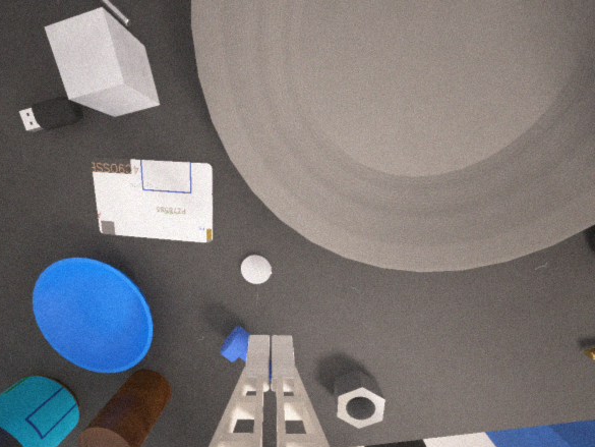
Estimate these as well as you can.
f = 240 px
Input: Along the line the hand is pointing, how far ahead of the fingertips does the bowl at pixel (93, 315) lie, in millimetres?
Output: Around 64 millimetres to go.
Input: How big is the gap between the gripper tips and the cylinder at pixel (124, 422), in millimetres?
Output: The fingertips are 132 millimetres from the cylinder at pixel (124, 422).
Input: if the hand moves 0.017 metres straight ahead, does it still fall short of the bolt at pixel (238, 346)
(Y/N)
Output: Y
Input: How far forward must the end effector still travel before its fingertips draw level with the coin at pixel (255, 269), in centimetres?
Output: 5.8 centimetres ahead.
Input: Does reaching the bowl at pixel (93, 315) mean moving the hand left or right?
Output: Left!
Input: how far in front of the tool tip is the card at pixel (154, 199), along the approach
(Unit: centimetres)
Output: The card at pixel (154, 199): 7.2 centimetres.
